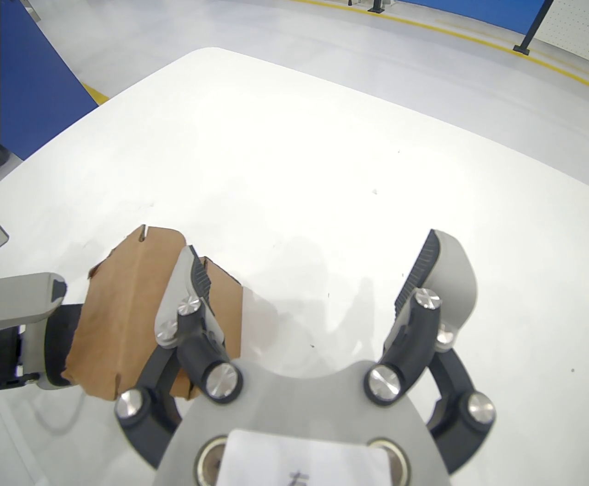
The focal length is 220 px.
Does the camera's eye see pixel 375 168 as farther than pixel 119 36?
No

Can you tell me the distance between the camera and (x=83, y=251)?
23.9 centimetres

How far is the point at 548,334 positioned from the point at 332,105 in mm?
396

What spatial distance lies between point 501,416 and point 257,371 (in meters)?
0.23

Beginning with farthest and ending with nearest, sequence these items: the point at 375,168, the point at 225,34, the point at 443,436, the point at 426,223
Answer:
the point at 225,34 → the point at 375,168 → the point at 426,223 → the point at 443,436

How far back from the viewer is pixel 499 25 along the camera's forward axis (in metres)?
1.88

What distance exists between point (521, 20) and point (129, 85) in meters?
3.43

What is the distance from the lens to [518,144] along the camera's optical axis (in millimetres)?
1298

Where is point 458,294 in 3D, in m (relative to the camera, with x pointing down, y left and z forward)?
(0.022, -0.053, 0.075)

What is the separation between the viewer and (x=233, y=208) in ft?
0.88

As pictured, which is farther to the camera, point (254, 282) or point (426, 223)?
point (426, 223)

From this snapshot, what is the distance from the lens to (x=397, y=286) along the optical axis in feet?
0.72

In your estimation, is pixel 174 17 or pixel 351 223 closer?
pixel 351 223

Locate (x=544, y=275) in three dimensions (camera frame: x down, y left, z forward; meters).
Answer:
(0.048, -0.252, 0.222)

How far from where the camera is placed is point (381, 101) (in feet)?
1.21

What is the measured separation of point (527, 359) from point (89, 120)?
27.25 inches

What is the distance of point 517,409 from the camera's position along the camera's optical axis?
16.7 cm

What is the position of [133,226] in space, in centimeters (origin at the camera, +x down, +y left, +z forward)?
(-0.5, 20.8, 25.5)

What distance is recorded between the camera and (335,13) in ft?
7.67

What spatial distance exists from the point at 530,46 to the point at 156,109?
309.8 cm

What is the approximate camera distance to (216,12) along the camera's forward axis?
249.0 centimetres

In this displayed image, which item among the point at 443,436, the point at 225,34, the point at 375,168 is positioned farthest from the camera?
the point at 225,34

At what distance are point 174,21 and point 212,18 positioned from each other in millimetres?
475
